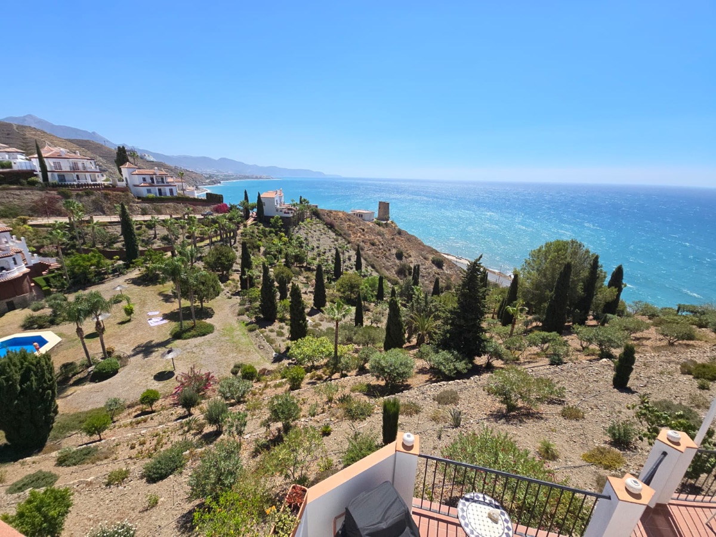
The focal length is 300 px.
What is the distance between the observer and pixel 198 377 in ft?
55.9

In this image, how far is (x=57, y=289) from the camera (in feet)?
95.7

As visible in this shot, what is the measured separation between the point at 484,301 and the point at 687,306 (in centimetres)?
2460

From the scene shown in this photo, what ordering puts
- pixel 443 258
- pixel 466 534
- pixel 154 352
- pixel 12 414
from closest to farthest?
pixel 466 534
pixel 12 414
pixel 154 352
pixel 443 258

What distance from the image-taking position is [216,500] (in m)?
8.28

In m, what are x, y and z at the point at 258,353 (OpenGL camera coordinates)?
(-7.49, -6.41, -22.88)

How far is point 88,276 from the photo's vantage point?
3070 centimetres

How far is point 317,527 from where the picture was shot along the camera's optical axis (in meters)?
5.10

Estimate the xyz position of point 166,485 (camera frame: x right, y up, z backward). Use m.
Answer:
(-6.05, -6.84, -9.56)

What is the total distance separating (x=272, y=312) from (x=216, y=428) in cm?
1594

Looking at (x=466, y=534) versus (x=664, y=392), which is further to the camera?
(x=664, y=392)

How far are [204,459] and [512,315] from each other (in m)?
25.7

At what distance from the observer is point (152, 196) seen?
52031mm

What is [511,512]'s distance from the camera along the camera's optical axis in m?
6.46

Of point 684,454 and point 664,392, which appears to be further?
point 664,392

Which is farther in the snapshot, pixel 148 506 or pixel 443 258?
pixel 443 258

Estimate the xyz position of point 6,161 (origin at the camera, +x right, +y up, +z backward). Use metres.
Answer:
(-52.20, 15.80, -45.00)

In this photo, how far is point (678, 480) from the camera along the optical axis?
5723mm

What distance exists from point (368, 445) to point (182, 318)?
2382 centimetres

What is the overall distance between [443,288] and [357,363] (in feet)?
125

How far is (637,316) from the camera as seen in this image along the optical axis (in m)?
26.5

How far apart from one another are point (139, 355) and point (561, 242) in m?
37.6

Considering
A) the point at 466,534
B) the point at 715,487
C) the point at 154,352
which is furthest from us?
the point at 154,352
